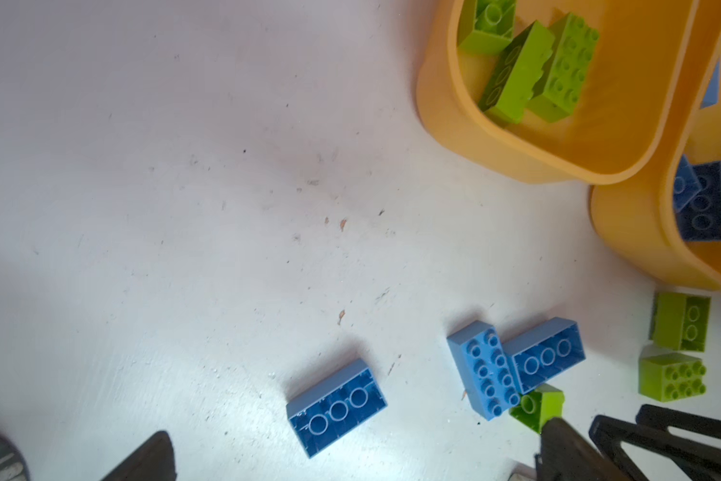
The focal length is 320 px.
If the blue lego located at (489, 378) tows the blue brick located at (344, 400) behind it, which way is the pair heading in the image, left or right? Return JSON.
Answer: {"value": "right"}
Numbering them 1 and 2 from the left in this photo, which gets number 1, the blue brick located at (344, 400) or the lime green lego located at (556, 91)? Return JSON.
Answer: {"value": "the blue brick"}
A scan reads the image's pixels row by row starting from the bottom. Which does it reach first, the lime green lego located at (556, 91) or the blue brick located at (344, 400)? Return JSON.
Answer: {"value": "the blue brick"}
